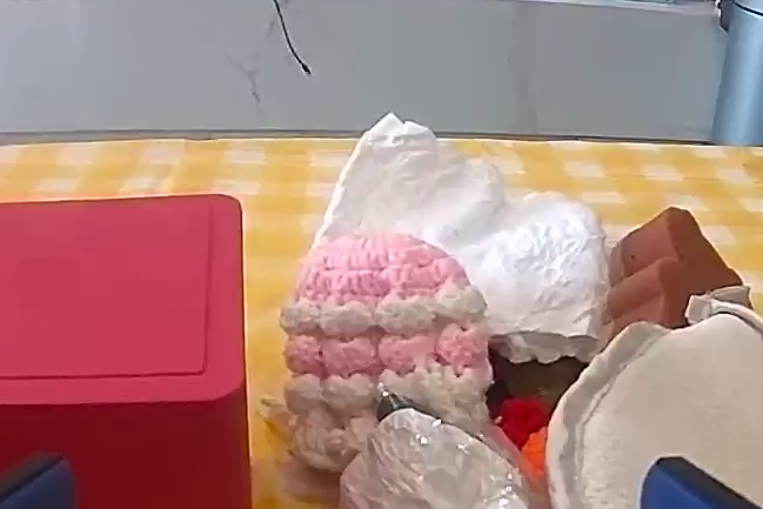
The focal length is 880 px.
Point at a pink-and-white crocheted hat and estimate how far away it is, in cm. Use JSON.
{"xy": [381, 343], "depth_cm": 31.6}
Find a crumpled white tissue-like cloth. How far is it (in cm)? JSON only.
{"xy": [493, 226], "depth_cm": 37.7}
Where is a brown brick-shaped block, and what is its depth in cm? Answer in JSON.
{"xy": [663, 246], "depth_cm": 34.9}
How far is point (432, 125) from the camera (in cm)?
171.5
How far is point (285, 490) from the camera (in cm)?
31.9
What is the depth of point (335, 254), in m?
0.332
